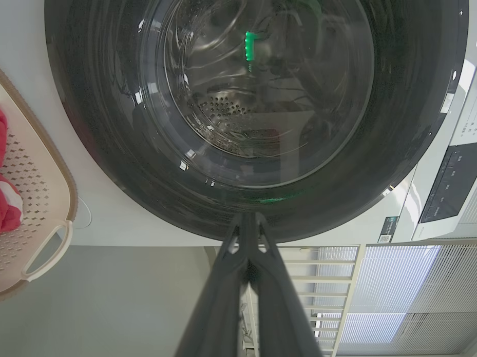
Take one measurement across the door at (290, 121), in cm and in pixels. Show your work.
True size ≈ 46.5 cm
Edge pixels: (70, 121), (436, 121)
Apparent size = 436 - 70 = 366 px
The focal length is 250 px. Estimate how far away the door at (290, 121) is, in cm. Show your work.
Distance from the camera = focal length × true size / apparent size = 250 × 46.5 / 366 = 31.8 cm
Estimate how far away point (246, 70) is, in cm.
34.6
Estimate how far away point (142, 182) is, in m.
0.38
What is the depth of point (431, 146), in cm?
35.2
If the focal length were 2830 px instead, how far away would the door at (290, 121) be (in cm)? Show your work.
Distance from the camera = focal length × true size / apparent size = 2830 × 46.5 / 366 = 359.5 cm
